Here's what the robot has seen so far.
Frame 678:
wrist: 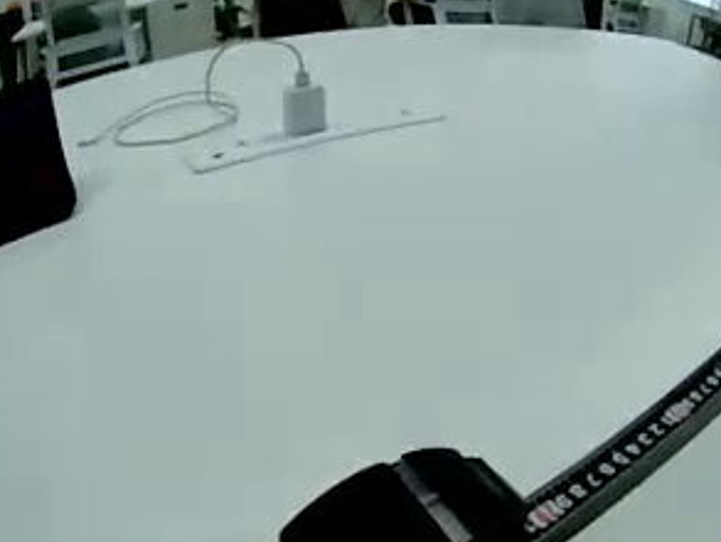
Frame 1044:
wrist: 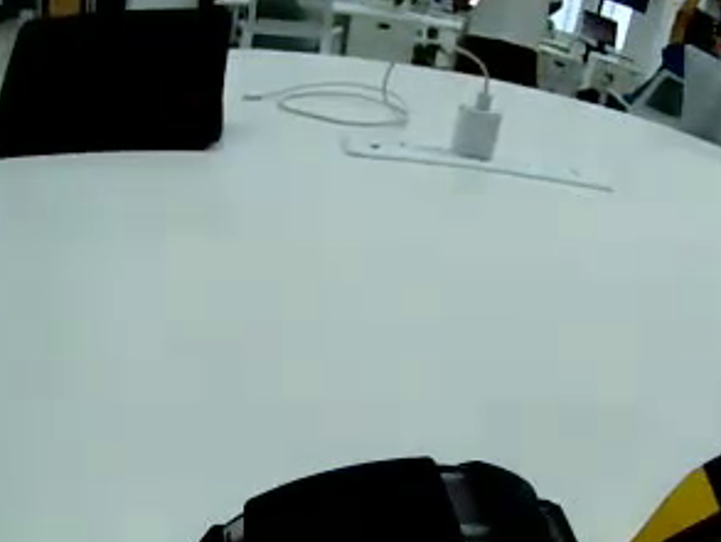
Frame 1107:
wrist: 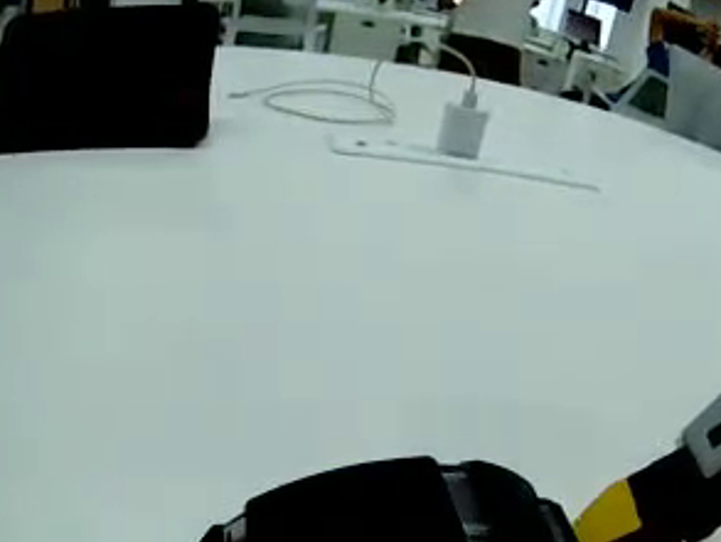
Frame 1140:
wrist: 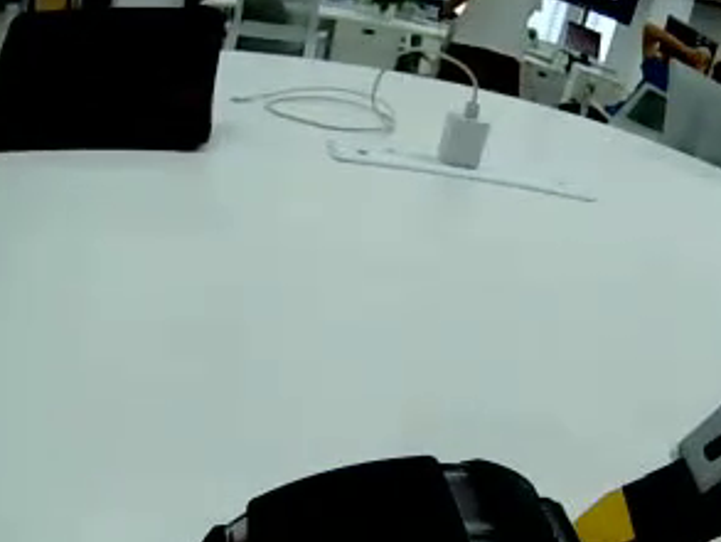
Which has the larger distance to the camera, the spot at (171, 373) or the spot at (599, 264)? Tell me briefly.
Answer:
The spot at (599, 264) lies farther out.
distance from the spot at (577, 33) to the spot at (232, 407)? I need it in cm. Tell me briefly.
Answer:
Approximately 420.6 cm.
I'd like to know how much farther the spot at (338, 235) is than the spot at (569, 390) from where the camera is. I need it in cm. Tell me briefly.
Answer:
My estimate is 9.4 cm.
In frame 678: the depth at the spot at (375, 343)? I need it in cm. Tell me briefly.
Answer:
That's 29.0 cm.
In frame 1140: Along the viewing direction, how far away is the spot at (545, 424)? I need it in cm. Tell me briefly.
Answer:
Somewhere near 22.3 cm.
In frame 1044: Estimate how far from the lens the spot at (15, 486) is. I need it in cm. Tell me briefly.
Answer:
15.1 cm.
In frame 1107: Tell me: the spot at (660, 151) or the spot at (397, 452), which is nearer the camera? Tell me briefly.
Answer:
I'd say the spot at (397, 452).
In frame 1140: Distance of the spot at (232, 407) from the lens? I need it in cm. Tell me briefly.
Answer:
20.2 cm.
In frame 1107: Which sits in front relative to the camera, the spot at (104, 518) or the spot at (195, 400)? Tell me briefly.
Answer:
I'd say the spot at (104, 518).
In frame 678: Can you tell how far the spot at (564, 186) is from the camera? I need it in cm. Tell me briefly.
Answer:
The spot at (564, 186) sits about 45.4 cm away.
